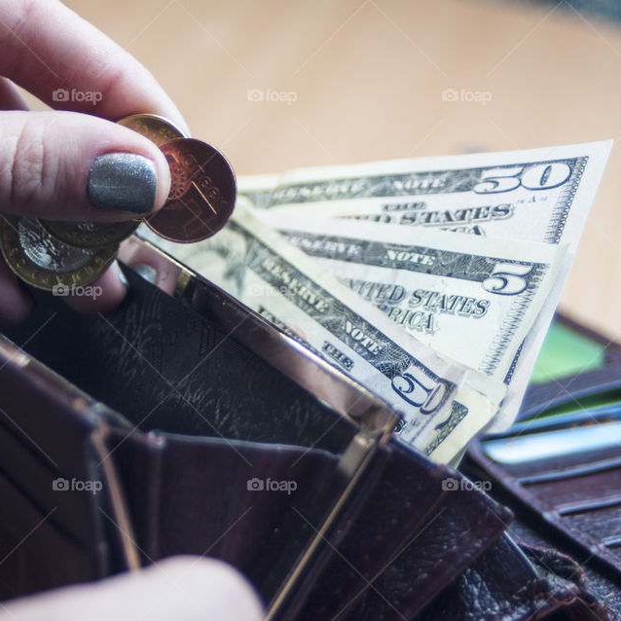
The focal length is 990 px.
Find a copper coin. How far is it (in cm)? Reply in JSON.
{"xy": [195, 192], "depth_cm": 20.1}
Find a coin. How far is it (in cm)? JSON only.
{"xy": [50, 256], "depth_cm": 20.3}
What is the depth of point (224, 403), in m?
0.173
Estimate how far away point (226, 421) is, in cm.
17.4
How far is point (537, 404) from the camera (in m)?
0.234
